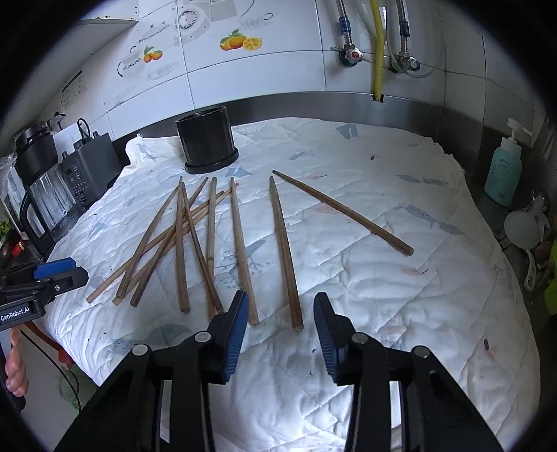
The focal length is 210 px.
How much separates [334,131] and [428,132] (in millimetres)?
264

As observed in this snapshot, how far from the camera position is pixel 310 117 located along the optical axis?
42.8 cm

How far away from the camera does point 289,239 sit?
20.5 cm

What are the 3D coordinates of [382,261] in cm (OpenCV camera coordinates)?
(8.9, 1.9, 17.1)

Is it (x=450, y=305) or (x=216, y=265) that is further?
(x=216, y=265)

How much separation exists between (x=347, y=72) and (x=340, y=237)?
1.404ft

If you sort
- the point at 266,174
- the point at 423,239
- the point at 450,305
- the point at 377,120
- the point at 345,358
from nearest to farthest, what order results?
the point at 345,358 → the point at 450,305 → the point at 423,239 → the point at 266,174 → the point at 377,120

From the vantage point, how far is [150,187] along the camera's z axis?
36.7 centimetres

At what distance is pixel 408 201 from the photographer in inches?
9.15

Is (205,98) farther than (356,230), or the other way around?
(205,98)

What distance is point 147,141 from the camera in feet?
1.549

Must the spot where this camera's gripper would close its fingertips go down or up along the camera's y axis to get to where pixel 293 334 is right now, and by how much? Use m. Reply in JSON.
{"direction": "down", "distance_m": 0.027}

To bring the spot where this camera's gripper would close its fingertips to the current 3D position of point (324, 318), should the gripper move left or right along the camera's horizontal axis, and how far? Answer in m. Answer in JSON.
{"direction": "right", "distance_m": 0.020}

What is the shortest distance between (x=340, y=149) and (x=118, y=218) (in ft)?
1.411

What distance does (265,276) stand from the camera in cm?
17.6

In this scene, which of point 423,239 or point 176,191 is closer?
point 423,239

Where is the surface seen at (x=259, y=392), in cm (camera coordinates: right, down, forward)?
(-1.2, 9.5, 10.8)

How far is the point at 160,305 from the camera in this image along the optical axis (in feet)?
0.534

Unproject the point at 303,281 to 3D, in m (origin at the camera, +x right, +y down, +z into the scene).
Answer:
(0.019, 0.033, 0.168)

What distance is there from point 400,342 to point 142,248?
27.5 centimetres

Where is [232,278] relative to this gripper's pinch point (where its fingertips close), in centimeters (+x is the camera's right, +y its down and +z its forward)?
(-4.2, -0.3, 5.1)

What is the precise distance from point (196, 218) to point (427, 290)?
26.2 centimetres

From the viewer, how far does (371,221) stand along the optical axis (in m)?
0.205

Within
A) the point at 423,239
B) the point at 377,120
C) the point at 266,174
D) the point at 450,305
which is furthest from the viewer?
the point at 377,120

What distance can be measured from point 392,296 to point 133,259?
0.875 ft

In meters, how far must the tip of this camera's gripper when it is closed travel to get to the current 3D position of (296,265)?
0.054

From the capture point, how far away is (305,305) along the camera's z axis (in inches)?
5.92
